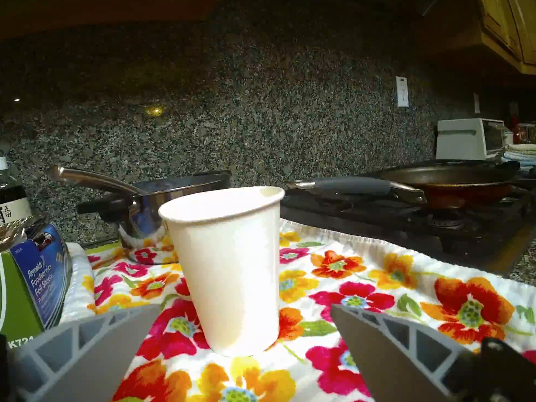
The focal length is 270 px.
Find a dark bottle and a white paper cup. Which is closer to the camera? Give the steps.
Dark bottle: pixel (8, 205), depth ≈ 38.0 cm
White paper cup: pixel (223, 232), depth ≈ 14.3 cm
Comparison: 14.3 < 38.0
Closer: white paper cup
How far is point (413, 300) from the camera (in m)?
0.211
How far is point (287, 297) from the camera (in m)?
0.249
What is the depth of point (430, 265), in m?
0.225
